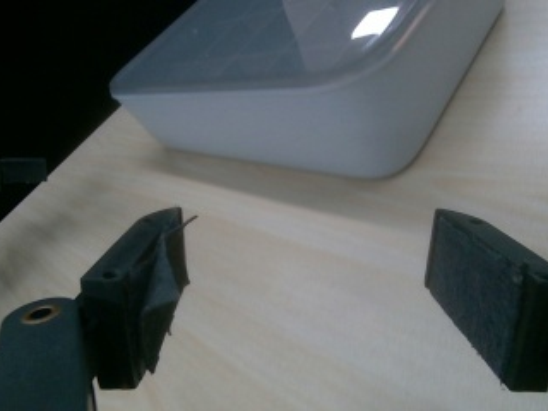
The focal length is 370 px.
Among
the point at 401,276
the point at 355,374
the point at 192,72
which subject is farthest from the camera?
the point at 192,72

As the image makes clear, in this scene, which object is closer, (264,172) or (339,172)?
(339,172)

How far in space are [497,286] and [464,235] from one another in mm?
14

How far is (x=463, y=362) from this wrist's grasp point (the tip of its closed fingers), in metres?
0.102

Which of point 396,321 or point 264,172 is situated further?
point 264,172

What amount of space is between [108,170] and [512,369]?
0.450 metres

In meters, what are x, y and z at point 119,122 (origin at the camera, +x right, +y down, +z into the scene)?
(-0.224, -0.120, 0.535)

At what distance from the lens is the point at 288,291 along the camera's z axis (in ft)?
0.714

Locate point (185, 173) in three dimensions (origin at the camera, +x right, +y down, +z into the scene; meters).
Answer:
(-0.085, -0.030, 0.357)

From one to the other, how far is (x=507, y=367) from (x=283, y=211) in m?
0.197

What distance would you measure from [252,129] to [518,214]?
174 mm

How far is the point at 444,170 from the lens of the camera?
0.224 meters

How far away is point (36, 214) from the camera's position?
1.496 ft

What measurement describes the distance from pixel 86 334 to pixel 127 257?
1.6 centimetres

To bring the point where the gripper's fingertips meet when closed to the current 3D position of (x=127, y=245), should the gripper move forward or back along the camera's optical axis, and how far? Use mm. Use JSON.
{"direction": "back", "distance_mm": 34}

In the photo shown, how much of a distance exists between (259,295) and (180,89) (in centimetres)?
16.6

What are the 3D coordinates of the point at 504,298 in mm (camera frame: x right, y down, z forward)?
(45, 18, 72)

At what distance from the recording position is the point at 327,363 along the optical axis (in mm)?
180

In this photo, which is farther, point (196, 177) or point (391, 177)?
point (196, 177)

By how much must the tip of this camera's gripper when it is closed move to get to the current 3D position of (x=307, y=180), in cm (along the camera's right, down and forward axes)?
(1.6, -2.5, 16.0)

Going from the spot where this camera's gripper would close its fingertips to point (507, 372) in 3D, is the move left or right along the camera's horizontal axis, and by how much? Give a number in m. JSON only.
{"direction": "right", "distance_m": 0.037}

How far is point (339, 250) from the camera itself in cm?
22.0

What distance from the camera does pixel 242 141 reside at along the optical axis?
0.299 metres

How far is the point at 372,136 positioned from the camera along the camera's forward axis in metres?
0.215

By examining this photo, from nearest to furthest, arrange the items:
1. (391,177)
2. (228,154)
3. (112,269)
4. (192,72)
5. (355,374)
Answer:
(112,269)
(355,374)
(391,177)
(192,72)
(228,154)

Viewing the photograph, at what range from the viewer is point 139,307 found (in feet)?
0.240

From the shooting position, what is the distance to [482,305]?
79 millimetres
